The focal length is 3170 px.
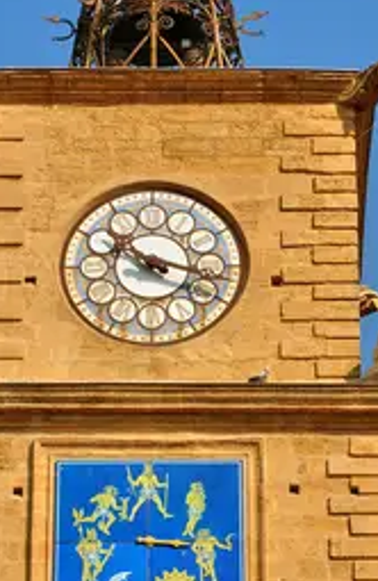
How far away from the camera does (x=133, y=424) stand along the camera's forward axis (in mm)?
30631

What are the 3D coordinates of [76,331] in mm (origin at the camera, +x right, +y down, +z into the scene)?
(-1126, 409, 31657)

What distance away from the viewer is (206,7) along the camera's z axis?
36428 millimetres

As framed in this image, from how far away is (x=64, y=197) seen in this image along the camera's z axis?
32.4 meters

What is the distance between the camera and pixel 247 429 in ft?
101

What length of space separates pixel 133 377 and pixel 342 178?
3157 millimetres

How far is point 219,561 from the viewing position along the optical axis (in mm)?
29945

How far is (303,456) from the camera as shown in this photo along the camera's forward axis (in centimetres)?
3065

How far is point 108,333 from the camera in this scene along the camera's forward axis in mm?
31661

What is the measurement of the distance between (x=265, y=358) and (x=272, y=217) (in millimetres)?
1646

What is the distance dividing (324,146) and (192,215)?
1.56m

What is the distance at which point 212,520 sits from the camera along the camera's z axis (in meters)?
30.2

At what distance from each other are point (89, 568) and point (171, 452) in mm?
1453

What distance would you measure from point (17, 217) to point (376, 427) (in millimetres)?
4371

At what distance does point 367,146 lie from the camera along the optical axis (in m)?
33.6

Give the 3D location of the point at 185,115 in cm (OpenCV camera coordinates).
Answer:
(-4, -181, 3280)

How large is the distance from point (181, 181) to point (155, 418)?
2.94 metres

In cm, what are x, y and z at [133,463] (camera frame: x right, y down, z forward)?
(-54, 166, 3044)
